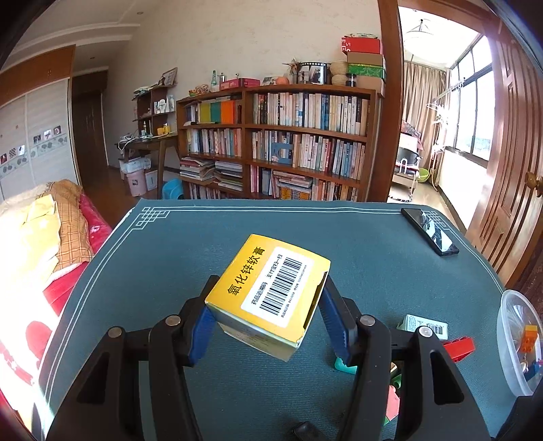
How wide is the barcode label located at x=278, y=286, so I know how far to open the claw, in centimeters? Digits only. 2.0
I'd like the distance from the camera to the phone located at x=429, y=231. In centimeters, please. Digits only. 34.4
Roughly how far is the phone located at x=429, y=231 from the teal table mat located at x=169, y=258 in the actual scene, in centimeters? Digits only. 49.3
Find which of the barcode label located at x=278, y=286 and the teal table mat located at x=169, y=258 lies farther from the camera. teal table mat
